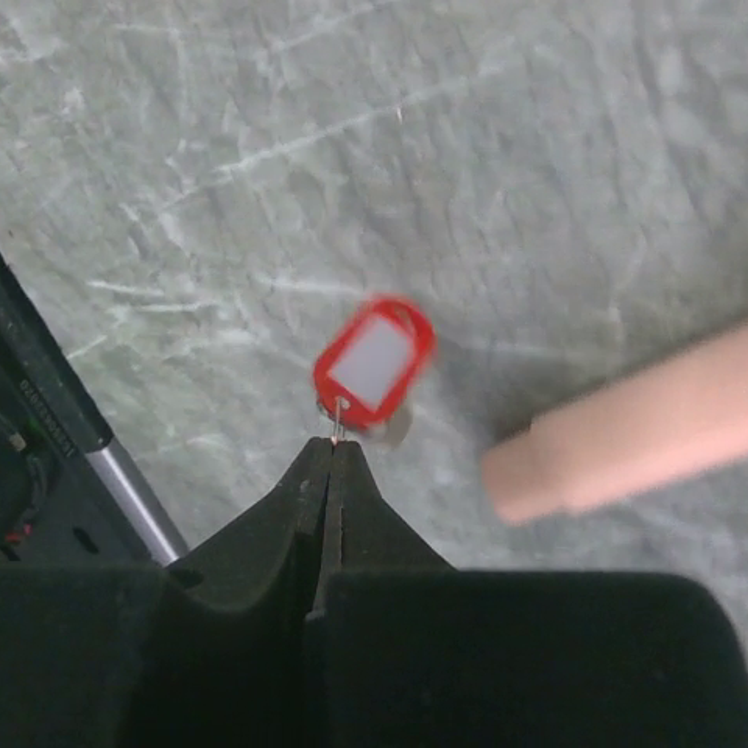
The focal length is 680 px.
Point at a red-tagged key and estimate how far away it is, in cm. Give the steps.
Pixel: (374, 359)
Edges: (338, 334), (409, 387)
Apparent size = √((409 − 338)² + (387 − 334)²) = 89 px
True size ≈ 2.1 cm
Depth = focal length × true size / apparent size = 680 × 2.1 / 89 = 16.0 cm
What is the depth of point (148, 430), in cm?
24.3
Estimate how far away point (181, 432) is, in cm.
24.2
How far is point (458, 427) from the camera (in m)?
0.223
